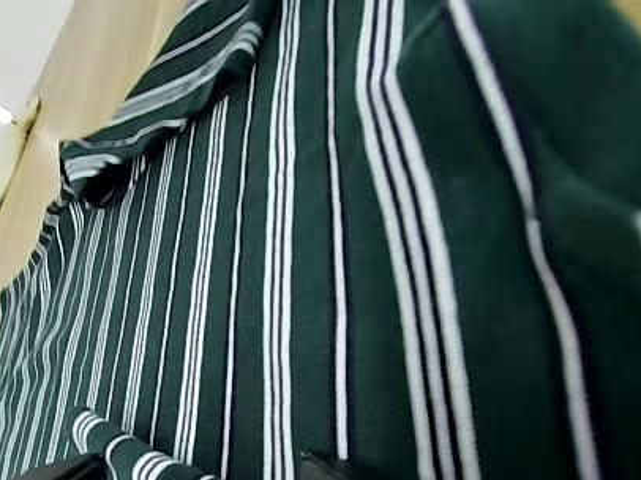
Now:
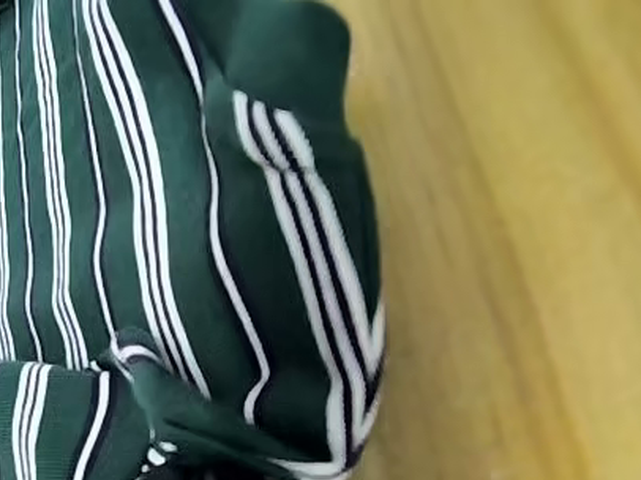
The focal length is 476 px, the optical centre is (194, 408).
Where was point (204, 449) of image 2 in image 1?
moved
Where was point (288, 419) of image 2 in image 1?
moved
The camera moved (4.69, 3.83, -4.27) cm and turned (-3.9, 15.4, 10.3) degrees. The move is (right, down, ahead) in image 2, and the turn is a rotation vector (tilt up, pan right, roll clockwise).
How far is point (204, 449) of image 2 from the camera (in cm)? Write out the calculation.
Same point in image 1: it moved, so can't triangulate
Depth by eye ≈ 8.4 cm
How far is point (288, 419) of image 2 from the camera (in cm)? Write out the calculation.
Same point in image 1: it moved, so can't triangulate
Depth by eye ≈ 9.1 cm
